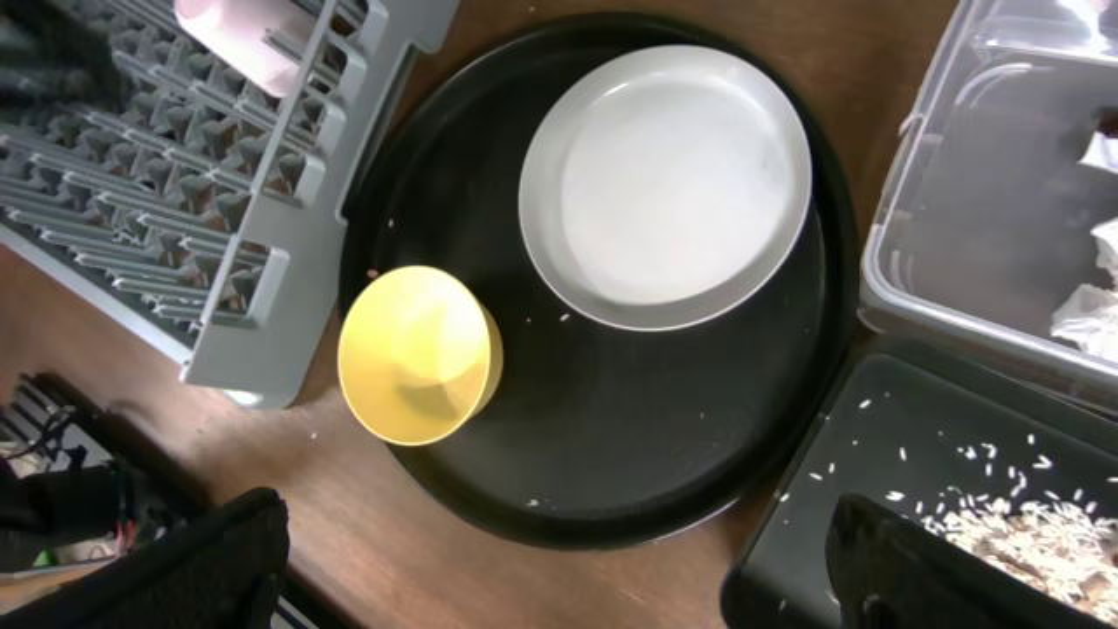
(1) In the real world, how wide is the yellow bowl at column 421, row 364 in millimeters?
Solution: 114 mm
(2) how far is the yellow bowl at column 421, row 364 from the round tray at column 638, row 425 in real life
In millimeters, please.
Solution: 168 mm
